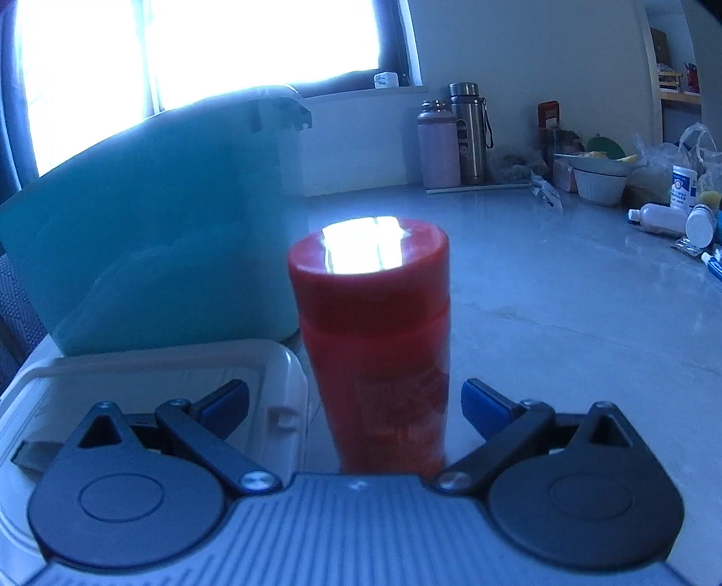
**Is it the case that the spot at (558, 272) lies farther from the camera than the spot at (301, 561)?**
Yes

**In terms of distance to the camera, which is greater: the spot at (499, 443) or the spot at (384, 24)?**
Farther: the spot at (384, 24)

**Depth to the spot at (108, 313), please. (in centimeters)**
It's about 21.5 cm away.

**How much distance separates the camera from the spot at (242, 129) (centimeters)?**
The depth is 16.2 cm.

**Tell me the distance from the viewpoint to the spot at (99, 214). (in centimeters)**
Roughly 17.0 cm from the viewpoint.

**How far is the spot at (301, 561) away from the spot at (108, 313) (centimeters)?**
Straight line: 26.2 cm.

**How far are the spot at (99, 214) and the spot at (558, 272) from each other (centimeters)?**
About 38.8 cm, straight-line.

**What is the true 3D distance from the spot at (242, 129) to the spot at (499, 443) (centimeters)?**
That's roughly 18.6 cm.

